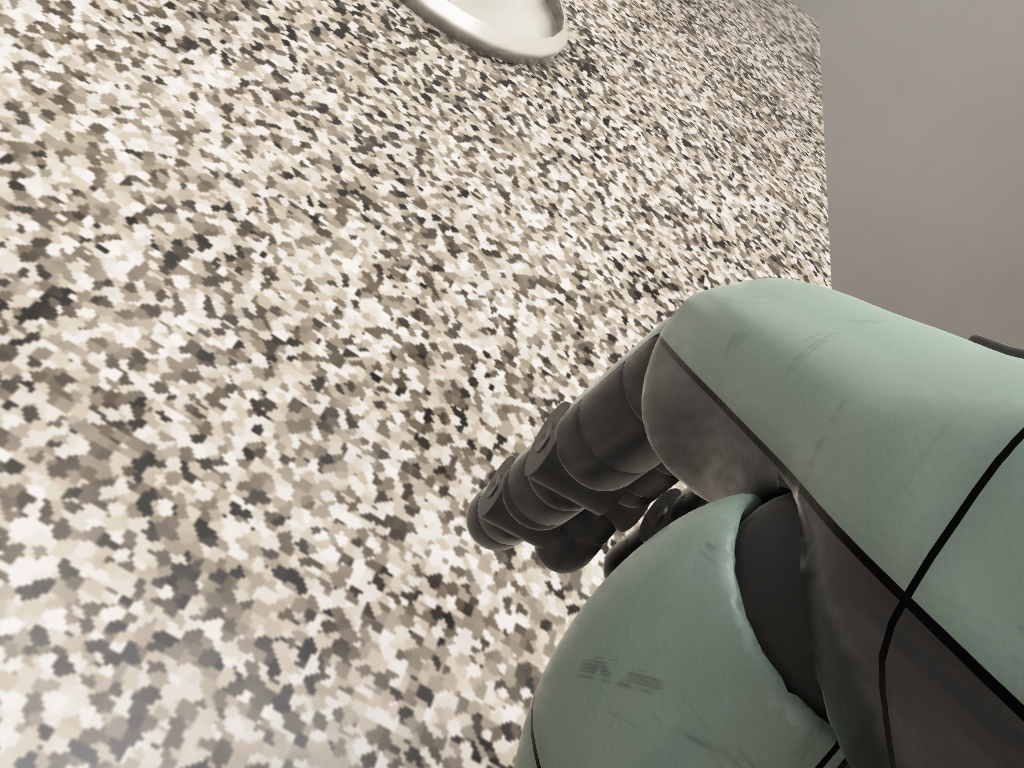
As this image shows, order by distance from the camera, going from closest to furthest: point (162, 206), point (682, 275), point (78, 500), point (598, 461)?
point (598, 461)
point (78, 500)
point (162, 206)
point (682, 275)

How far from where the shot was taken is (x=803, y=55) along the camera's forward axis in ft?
2.993

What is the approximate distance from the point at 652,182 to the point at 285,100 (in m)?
0.235

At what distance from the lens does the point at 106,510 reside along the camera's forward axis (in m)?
0.269

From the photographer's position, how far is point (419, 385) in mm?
366

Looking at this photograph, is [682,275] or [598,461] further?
[682,275]

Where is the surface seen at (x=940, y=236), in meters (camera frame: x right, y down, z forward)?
(0.621, -0.214, 1.422)

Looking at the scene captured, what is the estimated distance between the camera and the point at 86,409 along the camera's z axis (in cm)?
28.4

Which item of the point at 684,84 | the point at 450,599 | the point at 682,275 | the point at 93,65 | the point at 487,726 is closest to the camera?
the point at 487,726

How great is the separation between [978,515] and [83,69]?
0.380 metres

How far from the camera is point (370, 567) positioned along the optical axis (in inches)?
12.00

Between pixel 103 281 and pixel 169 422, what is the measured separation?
5.5cm

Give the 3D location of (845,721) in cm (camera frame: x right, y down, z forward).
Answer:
(2.5, 2.6, 7.5)

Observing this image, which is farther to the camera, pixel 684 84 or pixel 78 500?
pixel 684 84

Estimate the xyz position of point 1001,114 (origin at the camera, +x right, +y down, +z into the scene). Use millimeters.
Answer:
(648, -357, 1299)

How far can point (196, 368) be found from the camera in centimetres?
31.4

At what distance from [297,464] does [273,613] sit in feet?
0.174

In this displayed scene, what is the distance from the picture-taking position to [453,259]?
42.4 cm

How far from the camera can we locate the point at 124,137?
0.359 metres

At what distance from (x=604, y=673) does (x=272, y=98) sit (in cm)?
38.0

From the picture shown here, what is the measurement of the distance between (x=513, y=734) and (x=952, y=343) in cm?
23.3

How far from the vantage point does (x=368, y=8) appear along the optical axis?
1.694 ft

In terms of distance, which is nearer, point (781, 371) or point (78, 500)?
point (781, 371)
